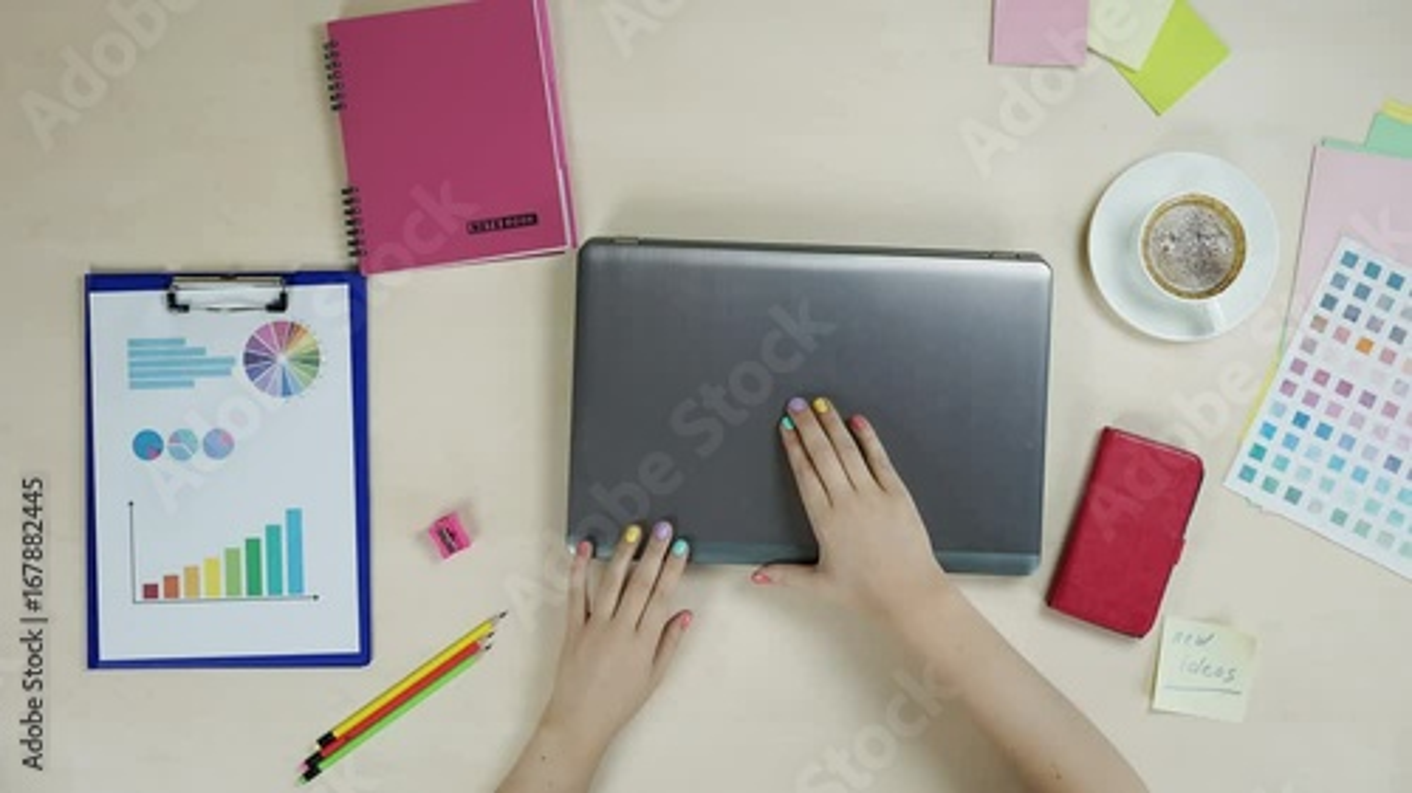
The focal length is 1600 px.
bigger one among the red leather phone case at 1128,531 and the yellow colored pencil at 413,678	the yellow colored pencil
the paper with bar chart at 227,481 width estimate	0.2 m
true length of the silver laptop at 806,337	0.4 m
the white saucer at 1125,244 distance from lens	1.3 m
camera depth of the silver laptop at 806,337	1.2 m
estimated width of the blue clipboard at 357,376	0.2 m
real length of the blue clipboard at 357,376	0.3 m
